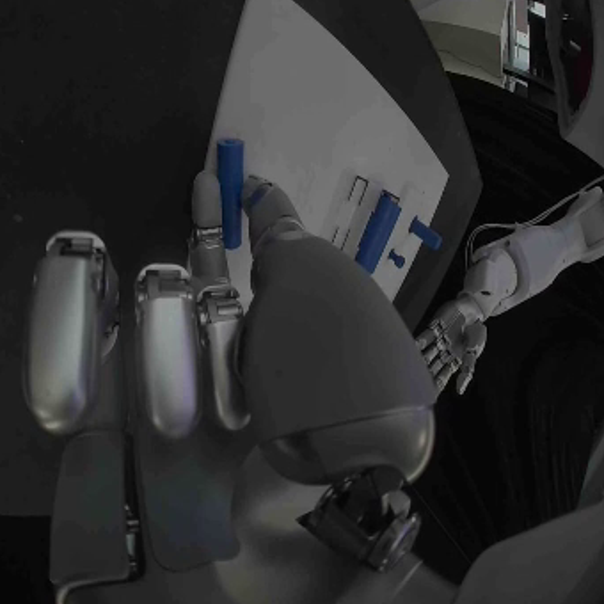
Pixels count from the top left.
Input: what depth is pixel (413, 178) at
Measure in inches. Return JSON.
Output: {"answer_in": 10.3}
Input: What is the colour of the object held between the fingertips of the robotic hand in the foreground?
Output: Blue
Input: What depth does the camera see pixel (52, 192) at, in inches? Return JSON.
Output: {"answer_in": 2.6}
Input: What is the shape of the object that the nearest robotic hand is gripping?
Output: A long cylinder
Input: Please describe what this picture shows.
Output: A robotic hand in the foreground grips a blue cylinder over a pale board on which other blue parts rest, while a second robotic hand is visible at the right.
